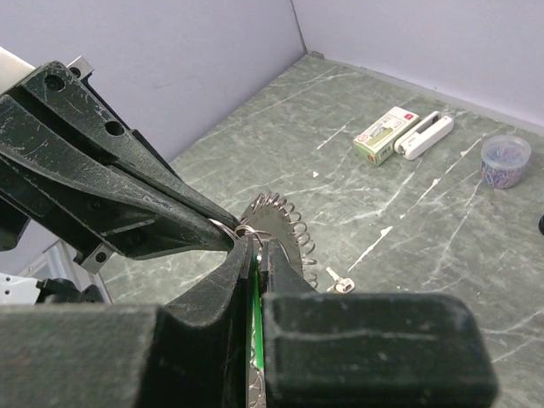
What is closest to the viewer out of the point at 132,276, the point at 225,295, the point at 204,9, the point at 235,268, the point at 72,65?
the point at 225,295

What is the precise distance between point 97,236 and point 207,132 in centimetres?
68.6

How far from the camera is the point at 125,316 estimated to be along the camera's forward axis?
0.03 meters

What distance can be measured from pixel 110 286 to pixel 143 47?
18.62 inches

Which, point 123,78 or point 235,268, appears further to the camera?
point 123,78

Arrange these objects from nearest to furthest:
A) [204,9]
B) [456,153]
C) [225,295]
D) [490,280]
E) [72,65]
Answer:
[225,295] < [72,65] < [490,280] < [456,153] < [204,9]

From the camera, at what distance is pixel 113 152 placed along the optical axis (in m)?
0.17

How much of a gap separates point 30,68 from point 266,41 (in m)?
0.76

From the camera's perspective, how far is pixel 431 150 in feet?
1.94

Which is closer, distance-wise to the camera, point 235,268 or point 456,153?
point 235,268

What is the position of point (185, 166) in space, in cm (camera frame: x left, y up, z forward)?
(19.9, 8.7, 79.8)

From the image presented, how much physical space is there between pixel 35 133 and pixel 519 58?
0.64 metres

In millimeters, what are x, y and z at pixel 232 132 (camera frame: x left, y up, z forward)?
(92, 169, 813)

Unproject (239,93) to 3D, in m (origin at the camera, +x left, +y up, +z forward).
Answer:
(0.082, 0.281, 0.877)

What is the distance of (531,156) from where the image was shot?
522mm

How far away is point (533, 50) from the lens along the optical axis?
0.49 metres

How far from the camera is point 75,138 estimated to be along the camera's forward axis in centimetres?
16.6

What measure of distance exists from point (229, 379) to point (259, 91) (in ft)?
2.96

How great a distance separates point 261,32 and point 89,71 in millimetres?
729

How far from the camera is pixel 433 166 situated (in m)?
0.57

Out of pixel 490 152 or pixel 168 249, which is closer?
pixel 168 249

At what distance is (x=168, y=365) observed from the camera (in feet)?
0.11

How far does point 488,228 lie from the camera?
482 mm
